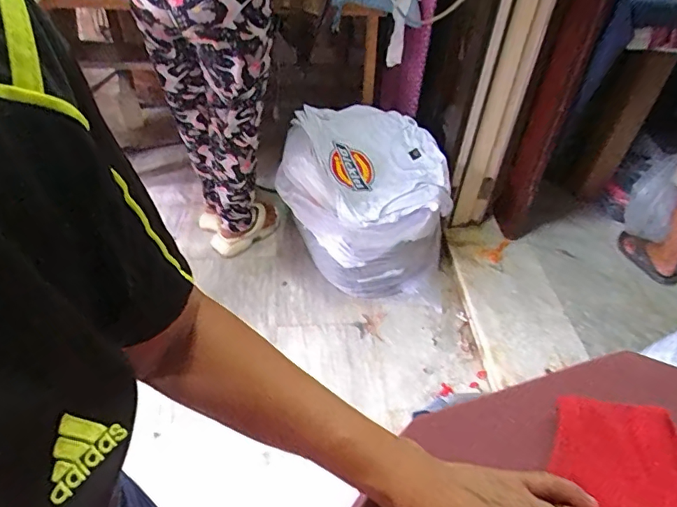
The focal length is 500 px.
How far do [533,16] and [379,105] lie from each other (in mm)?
596

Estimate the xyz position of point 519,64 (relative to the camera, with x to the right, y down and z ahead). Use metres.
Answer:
(0.463, -0.483, 1.265)

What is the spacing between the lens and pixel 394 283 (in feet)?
5.013

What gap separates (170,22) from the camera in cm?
113.9

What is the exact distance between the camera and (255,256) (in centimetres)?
170.1

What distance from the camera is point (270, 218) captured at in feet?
5.691

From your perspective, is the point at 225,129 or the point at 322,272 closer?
the point at 225,129

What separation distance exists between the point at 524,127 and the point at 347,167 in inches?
22.87

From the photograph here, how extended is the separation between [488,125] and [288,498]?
3.754ft

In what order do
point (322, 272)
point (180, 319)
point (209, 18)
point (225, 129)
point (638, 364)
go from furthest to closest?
1. point (322, 272)
2. point (225, 129)
3. point (209, 18)
4. point (638, 364)
5. point (180, 319)

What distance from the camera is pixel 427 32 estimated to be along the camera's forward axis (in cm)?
144.9

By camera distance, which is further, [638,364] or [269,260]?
[269,260]

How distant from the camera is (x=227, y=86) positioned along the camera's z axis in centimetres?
126.4

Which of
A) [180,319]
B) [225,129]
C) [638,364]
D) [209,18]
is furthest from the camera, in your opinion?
[225,129]

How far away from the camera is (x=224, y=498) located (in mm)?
1157

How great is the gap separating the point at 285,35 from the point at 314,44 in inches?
5.19

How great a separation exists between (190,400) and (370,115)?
4.502ft

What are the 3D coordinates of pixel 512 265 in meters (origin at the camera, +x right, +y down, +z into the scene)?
(0.568, 0.040, 1.622)

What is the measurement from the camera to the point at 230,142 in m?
1.392

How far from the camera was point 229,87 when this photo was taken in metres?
1.263

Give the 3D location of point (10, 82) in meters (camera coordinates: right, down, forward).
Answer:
(-0.115, -0.060, 0.173)

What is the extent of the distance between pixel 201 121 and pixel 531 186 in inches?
42.58

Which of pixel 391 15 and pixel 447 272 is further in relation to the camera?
pixel 447 272
